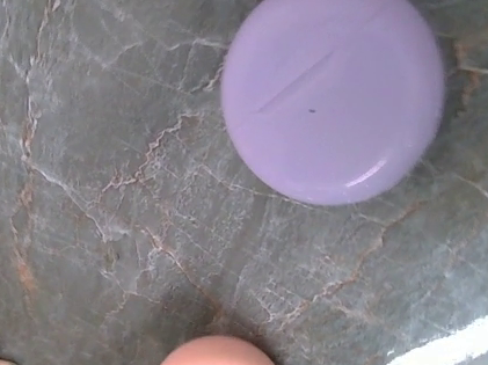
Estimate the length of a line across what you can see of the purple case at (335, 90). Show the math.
Physical size ≈ 4.8 cm
Edges: (221, 90), (444, 90)
Apparent size = 444 - 221 = 223 px
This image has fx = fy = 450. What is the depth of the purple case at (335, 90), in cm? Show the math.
Distance from the camera = focal length × physical size / apparent size = 450 × 4.8 / 223 = 9.7 cm
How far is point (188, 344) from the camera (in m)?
0.16
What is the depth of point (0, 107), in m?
0.16
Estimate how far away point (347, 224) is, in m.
0.13
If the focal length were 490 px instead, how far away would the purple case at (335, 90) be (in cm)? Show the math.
Distance from the camera = focal length × physical size / apparent size = 490 × 4.8 / 223 = 10.5 cm
